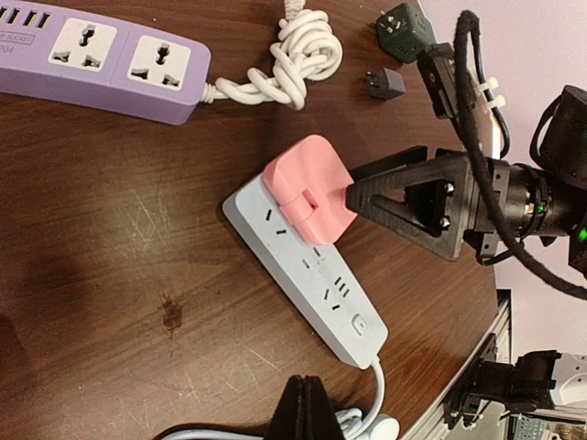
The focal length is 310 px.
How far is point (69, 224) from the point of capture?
0.468 ft

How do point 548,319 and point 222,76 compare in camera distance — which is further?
point 548,319

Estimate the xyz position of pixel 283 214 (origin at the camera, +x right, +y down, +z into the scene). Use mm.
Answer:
(-11, -9, 197)

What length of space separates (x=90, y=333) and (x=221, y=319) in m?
0.086

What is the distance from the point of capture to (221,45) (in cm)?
21.1

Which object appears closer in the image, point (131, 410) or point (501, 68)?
point (131, 410)

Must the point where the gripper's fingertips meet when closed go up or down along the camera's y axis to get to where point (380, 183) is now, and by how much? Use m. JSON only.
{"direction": "up", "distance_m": 0.080}

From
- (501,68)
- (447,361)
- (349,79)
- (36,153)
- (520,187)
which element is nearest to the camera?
(36,153)

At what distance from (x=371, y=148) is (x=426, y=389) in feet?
0.988

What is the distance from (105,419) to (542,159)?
0.347 meters

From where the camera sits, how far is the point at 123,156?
0.541 ft

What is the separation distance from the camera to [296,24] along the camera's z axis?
21.4 cm

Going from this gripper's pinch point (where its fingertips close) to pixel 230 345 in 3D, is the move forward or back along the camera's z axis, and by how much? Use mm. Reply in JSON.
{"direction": "forward", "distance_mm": 102}

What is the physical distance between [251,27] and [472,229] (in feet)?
0.781

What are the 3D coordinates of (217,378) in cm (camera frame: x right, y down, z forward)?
(-5.6, 10.1, 18.7)

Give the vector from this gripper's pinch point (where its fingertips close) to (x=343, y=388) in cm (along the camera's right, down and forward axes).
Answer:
(3.7, 9.0, 15.8)

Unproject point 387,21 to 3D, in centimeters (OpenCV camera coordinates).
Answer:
(10.8, -26.0, 31.9)

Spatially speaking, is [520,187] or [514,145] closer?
[520,187]

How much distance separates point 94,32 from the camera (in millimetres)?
127

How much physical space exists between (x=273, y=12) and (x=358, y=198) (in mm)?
205

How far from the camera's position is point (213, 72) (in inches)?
8.08

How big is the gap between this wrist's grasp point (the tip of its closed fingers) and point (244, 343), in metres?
0.119

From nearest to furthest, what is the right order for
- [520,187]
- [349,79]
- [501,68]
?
[520,187] → [349,79] → [501,68]

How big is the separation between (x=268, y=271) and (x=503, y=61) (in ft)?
1.798

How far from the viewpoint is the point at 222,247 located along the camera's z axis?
20.0cm

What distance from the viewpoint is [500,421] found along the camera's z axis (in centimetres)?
52.7

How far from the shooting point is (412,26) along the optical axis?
29.8 centimetres
